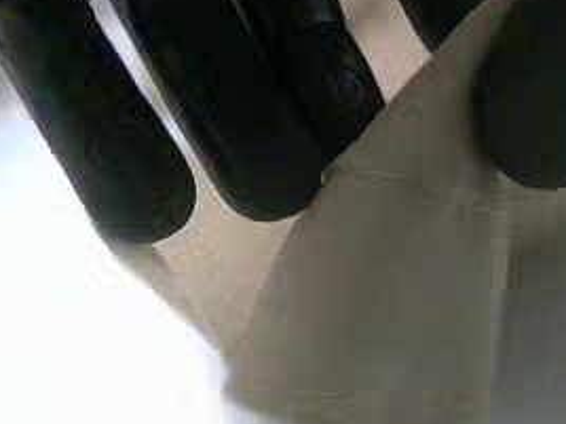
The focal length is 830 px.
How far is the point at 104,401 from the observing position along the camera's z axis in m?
0.276

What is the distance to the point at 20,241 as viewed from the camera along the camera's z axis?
0.449 meters

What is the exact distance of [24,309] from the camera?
0.375 metres

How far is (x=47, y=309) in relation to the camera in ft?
1.184

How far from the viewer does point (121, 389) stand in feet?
0.902

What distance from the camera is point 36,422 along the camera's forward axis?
0.292 m

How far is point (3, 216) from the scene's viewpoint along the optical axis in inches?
19.89
